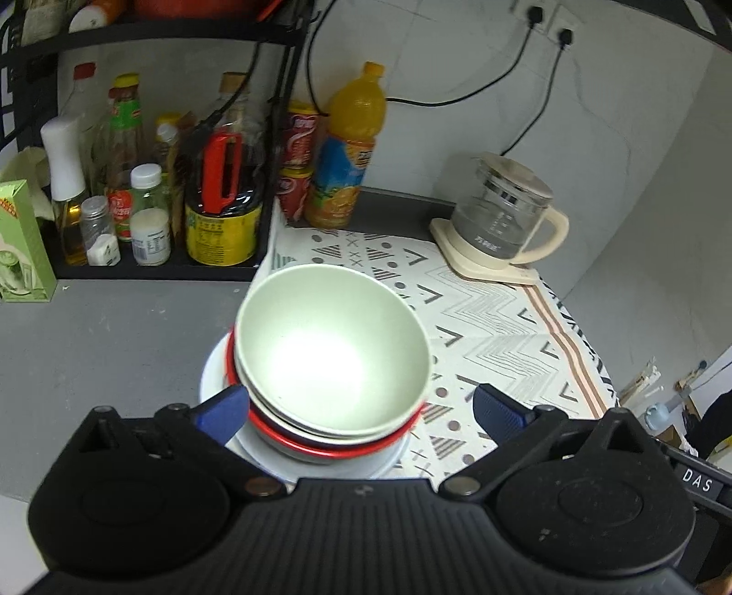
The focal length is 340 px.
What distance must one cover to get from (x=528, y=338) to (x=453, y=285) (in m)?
0.158

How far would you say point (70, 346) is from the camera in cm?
28.7

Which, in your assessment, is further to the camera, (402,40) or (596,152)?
(596,152)

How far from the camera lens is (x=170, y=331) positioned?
351 mm

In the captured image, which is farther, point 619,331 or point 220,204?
point 619,331

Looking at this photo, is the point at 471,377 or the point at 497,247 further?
the point at 497,247

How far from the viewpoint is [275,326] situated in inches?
10.90

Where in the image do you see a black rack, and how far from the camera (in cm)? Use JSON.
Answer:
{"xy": [164, 272], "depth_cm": 38.8}

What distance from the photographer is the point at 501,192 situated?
1.622 feet

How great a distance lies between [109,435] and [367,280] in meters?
0.247

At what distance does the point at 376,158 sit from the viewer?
1.891 ft

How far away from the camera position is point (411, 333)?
0.287 m

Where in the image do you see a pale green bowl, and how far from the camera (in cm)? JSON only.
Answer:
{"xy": [330, 348], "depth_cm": 30.9}

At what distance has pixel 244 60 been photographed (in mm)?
366

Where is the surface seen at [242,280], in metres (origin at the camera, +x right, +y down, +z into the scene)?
(-0.157, -0.035, 0.431)

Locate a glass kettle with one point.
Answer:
[503,215]

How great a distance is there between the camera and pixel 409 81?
470 mm

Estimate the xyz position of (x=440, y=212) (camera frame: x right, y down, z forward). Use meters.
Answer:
(0.163, -0.195, 0.677)

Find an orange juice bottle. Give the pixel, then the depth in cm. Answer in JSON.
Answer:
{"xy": [348, 151], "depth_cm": 45.7}

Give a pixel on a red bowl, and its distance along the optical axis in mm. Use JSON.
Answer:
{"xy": [293, 442], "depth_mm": 210}

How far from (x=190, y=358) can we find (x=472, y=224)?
1.555ft

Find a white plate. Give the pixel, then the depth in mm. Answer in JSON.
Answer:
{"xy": [215, 366], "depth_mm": 304}

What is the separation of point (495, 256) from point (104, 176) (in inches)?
25.04
